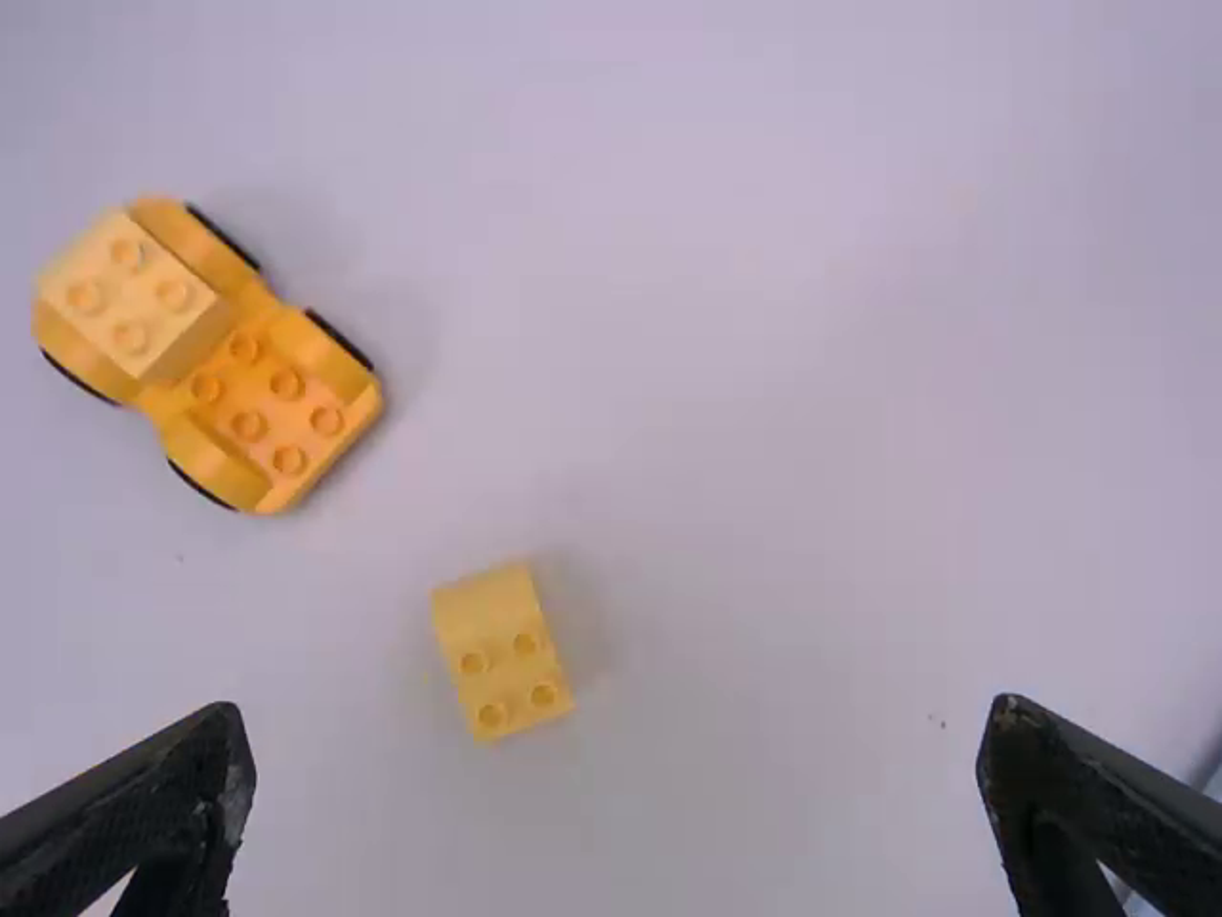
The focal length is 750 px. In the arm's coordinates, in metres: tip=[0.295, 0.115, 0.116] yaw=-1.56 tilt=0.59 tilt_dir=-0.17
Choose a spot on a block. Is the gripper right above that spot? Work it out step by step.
Block: pixel (489, 621)
Where the gripper would land: (566, 631)
Gap right in the picture ≈ -0.023 m
Gap up in the picture ≈ 0.005 m
Picture right, in the arm's axes = (cos(yaw), sin(yaw)) = (cos(-1.56), sin(-1.56)) = (0.011, -1.000)
Picture up, in the arm's axes = (-sin(yaw), cos(yaw)) = (1.000, 0.011)
Move = gap right × picture right + gap up × picture up = -0.023 × (0.011, -1.000) + 0.005 × (1.000, 0.011) = (0.005, 0.023) m
New position = tip + move = (0.295, 0.115) + (0.005, 0.023) = (0.300, 0.138) m
Length of the move = √(0.005² + 0.023²) = 0.024 m
Lined up (within 0.02 m)? 0.024 ≥ 0.02, so no
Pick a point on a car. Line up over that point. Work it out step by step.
Car: pixel (159, 316)
Where the gripper would land: (566, 631)
Gap right in the picture ≈ -0.112 m
Gap up in the picture ≈ 0.090 m
Picture right, in the arm's axes = (cos(yaw), sin(yaw)) = (cos(-1.56), sin(-1.56)) = (0.011, -1.000)
Picture up, in the arm's axes = (-sin(yaw), cos(yaw)) = (1.000, 0.011)
Move = gap right × picture right + gap up × picture up = -0.112 × (0.011, -1.000) + 0.090 × (1.000, 0.011) = (0.089, 0.113) m
New position = tip + move = (0.295, 0.115) + (0.089, 0.113) = (0.384, 0.228) m
Length of the move = √(0.089² + 0.113²) = 0.144 m
Already lined up (within 0.02 m)? 0.144 ≥ 0.02, so no
